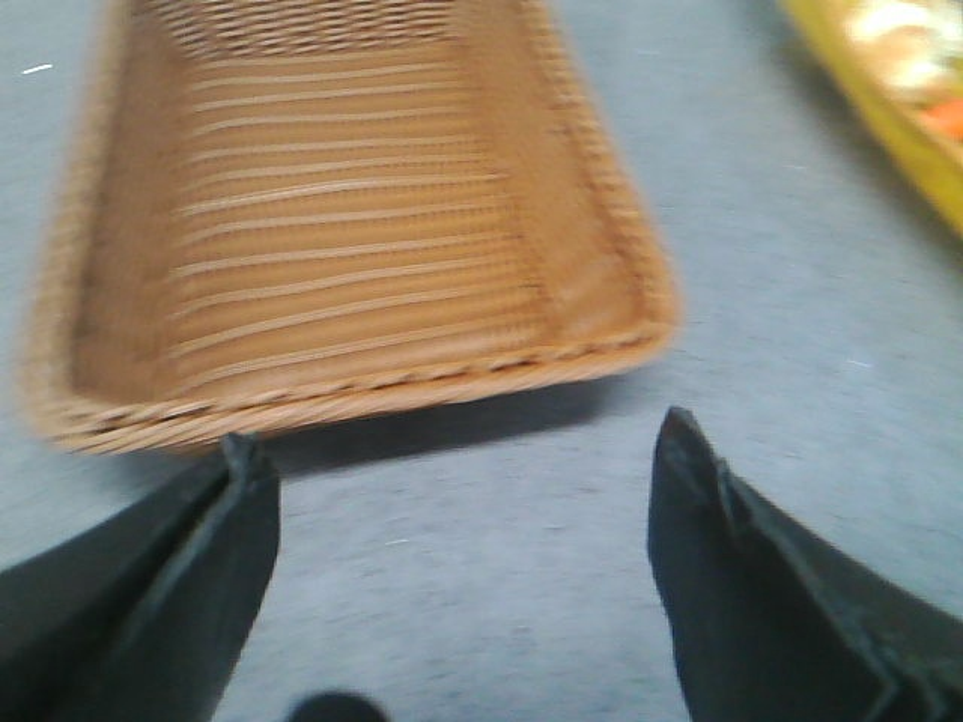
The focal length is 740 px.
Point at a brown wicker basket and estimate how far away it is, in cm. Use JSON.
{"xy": [339, 209], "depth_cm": 38.7}
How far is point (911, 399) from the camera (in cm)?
35.0
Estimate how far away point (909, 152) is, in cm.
42.1
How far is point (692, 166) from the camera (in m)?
0.451
